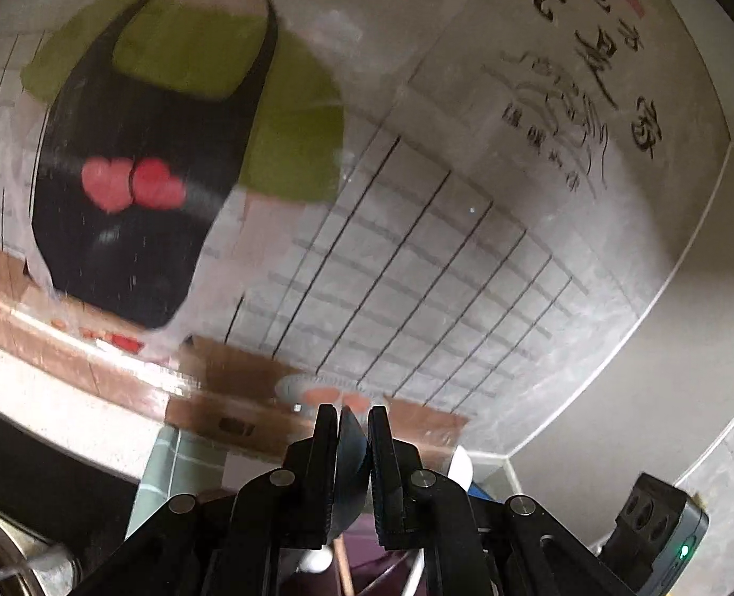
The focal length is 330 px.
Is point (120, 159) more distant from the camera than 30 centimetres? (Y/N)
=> N.
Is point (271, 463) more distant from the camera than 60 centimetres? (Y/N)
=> N.
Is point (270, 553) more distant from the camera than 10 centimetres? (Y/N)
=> N.
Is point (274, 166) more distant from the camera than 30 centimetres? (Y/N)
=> N.
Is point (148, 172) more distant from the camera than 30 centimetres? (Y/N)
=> N.
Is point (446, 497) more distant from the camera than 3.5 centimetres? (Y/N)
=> Y.
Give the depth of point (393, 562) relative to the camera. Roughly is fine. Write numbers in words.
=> Nineteen centimetres.
